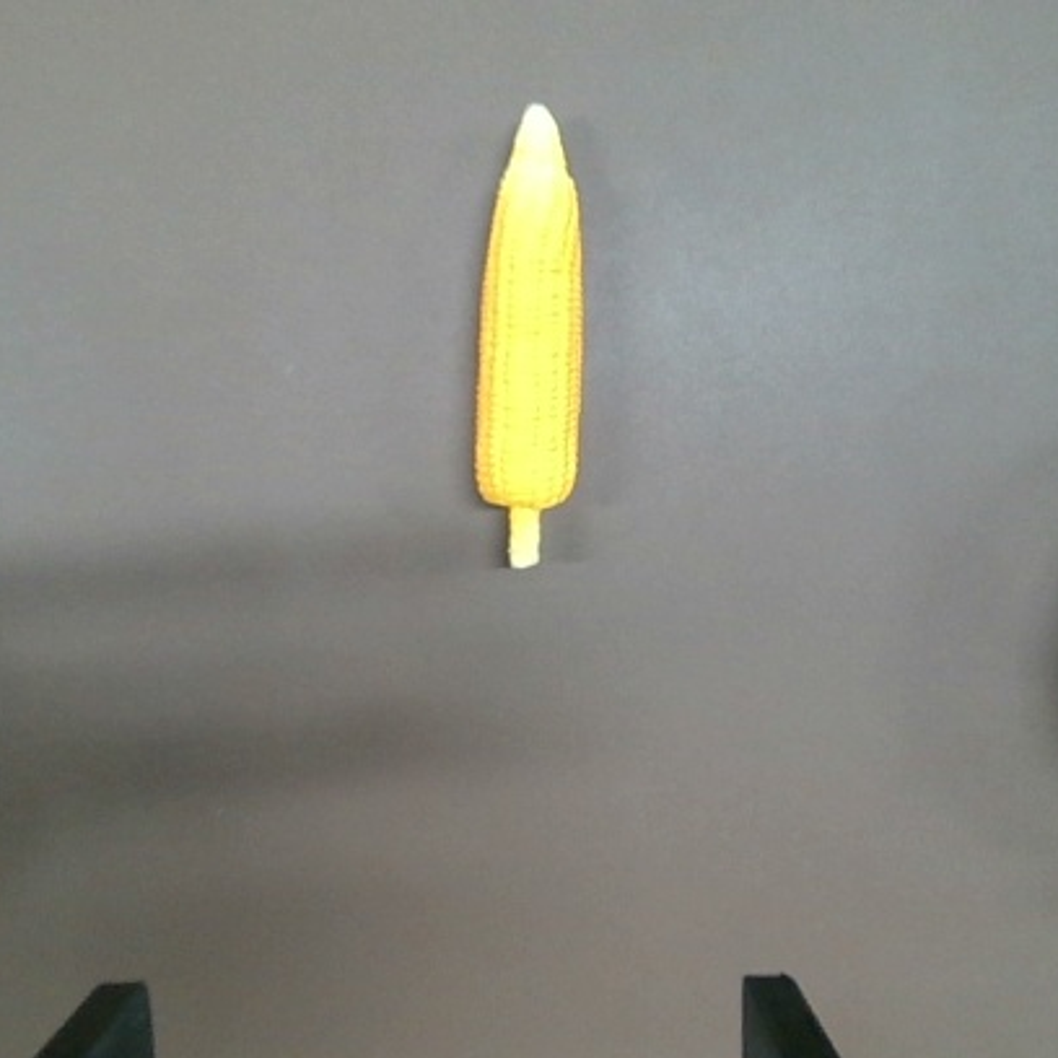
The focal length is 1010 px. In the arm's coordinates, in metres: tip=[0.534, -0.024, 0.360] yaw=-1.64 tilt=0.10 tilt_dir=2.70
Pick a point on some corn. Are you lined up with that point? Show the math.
Corn: at (530, 283)
Where the gripper would land: (514, 596)
Offset right in the picture ≈ 0.010 m
Offset up in the picture ≈ 0.150 m
Picture right, in the arm's axes = (cos(yaw), sin(yaw)) = (cos(-1.64), sin(-1.64)) = (-0.069, -0.998)
Picture up, in the arm's axes = (-sin(yaw), cos(yaw)) = (0.998, -0.069)
Move = offset right × picture right + offset up × picture up = 0.010 × (-0.069, -0.998) + 0.150 × (0.998, -0.069) = (0.149, -0.020) m
Target = tip + move = (0.534, -0.024) + (0.149, -0.020) = (0.683, -0.044) m
Length of the move = √(0.149² + (-0.020)²) = 0.150 m
Lined up (within 0.02 m)? 0.150 ≥ 0.02, so no
